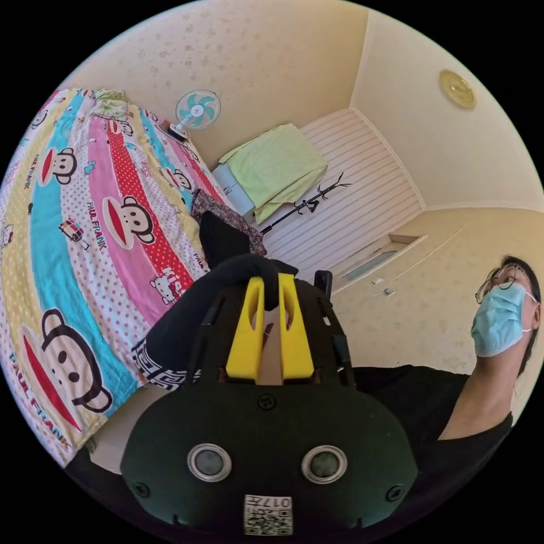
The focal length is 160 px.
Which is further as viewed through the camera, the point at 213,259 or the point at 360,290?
the point at 360,290

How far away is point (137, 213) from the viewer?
368 millimetres

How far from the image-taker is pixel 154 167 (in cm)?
50.5

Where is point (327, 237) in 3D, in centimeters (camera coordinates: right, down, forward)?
(79.7, -60.9, 231.4)

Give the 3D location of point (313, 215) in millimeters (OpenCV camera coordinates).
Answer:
(573, -915, 2217)

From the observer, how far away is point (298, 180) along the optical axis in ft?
5.993

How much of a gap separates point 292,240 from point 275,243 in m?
0.267

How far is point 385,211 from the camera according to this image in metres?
2.010

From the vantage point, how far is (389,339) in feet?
2.211

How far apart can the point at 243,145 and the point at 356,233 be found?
2045mm

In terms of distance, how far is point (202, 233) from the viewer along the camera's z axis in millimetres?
628

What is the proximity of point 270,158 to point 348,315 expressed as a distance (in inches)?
78.47

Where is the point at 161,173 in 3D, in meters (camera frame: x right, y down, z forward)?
(-0.532, -0.490, 0.546)

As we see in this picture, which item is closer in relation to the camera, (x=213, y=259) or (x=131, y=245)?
(x=131, y=245)

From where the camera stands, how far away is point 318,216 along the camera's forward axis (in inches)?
87.07

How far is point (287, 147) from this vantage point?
1680mm

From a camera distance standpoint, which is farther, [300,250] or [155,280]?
[300,250]

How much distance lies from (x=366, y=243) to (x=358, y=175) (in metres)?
1.047

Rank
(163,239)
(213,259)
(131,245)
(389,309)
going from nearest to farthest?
(131,245) → (163,239) → (213,259) → (389,309)

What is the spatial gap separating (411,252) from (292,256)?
165.1 centimetres

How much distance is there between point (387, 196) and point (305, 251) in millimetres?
1622

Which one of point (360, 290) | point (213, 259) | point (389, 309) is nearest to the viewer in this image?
point (213, 259)

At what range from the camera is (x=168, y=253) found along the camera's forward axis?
17.06 inches
